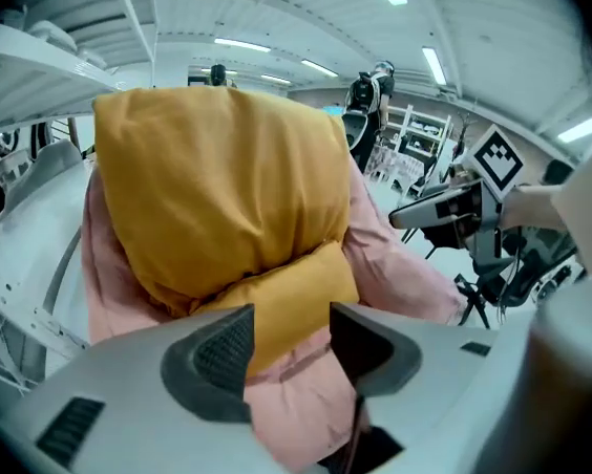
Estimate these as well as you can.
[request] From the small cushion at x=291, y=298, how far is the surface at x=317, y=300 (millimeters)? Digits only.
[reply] 52
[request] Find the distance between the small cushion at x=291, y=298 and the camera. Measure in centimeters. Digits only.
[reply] 26.8
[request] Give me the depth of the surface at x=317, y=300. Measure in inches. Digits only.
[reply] 11.2
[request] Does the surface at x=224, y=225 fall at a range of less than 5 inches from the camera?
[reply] nope
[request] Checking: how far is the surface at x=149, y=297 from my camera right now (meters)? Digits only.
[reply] 0.165
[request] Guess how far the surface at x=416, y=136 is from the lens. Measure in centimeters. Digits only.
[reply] 289.3
